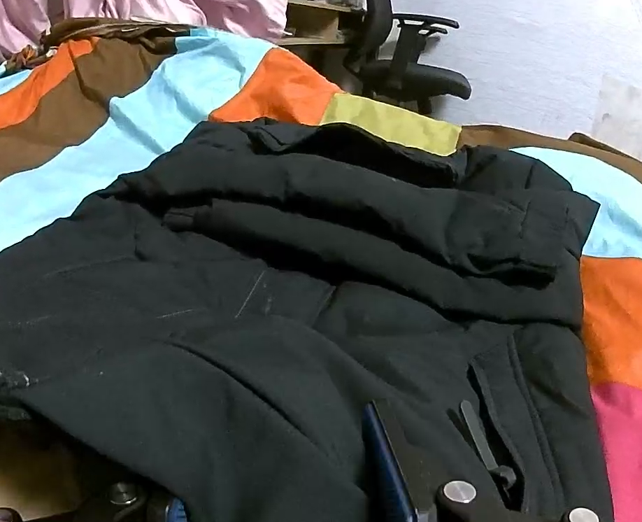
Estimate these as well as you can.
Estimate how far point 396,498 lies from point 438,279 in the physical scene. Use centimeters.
29.2 cm
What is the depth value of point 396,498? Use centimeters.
7.4 cm
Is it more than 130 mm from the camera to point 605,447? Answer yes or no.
yes
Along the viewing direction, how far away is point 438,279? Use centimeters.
35.2 cm
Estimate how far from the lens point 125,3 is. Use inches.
29.7 in
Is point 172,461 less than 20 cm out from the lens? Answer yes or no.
yes
